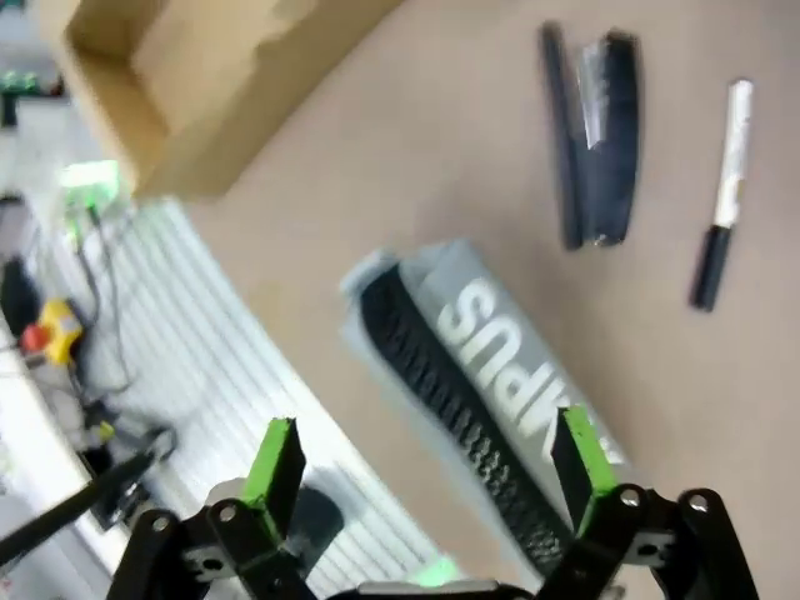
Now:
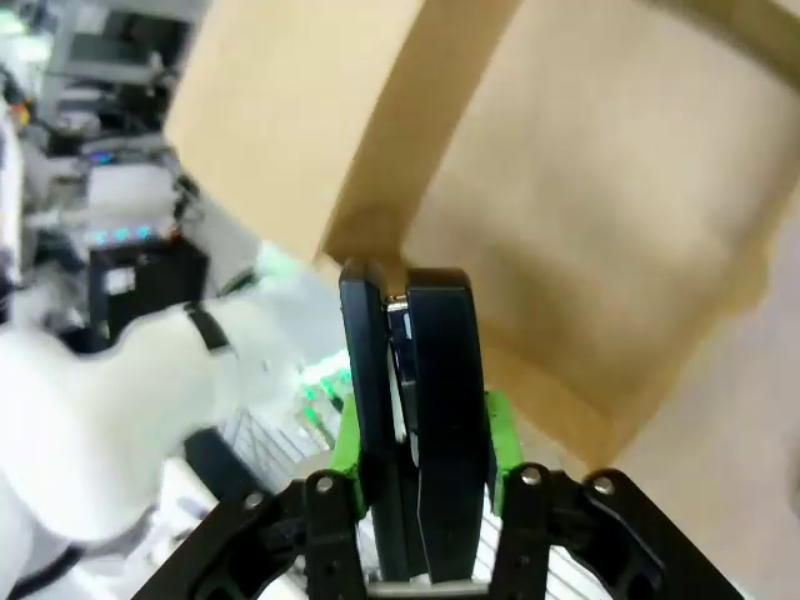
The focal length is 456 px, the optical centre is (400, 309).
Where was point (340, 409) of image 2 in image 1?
[97, 224]
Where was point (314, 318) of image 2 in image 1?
[92, 135]
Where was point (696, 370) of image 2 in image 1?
[282, 167]
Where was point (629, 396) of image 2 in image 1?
[227, 181]
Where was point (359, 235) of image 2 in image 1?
[92, 38]
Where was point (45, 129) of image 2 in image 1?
out of view
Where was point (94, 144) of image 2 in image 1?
out of view
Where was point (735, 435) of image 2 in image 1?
[309, 235]
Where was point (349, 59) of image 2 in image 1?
out of view
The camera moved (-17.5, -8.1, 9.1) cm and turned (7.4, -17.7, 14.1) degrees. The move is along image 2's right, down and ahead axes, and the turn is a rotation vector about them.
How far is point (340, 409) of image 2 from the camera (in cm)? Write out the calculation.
In image 1: (97, 224)
Lens distortion: too large to triangulate
Depth ≈ 52.2 cm
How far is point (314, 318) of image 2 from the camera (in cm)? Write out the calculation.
In image 1: (92, 135)
Lens distortion: too large to triangulate
Depth ≈ 49.1 cm
